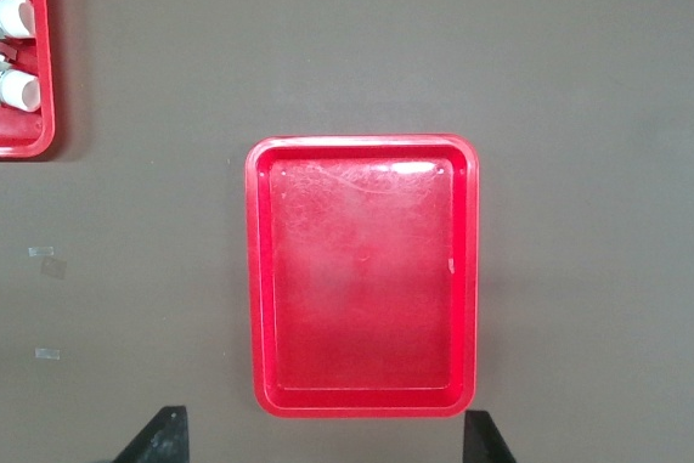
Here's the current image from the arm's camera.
TCP to the plain red plastic rectangular tray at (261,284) along tool axis: 39.2 centimetres.
left or right from the jaws to the plain red plastic rectangular tray: Left.
